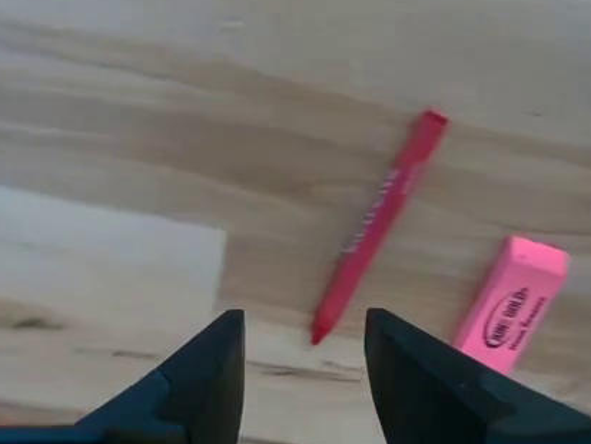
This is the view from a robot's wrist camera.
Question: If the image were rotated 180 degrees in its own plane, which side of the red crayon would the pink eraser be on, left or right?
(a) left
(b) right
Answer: (a) left

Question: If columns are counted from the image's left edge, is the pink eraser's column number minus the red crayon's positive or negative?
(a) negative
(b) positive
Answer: (b) positive

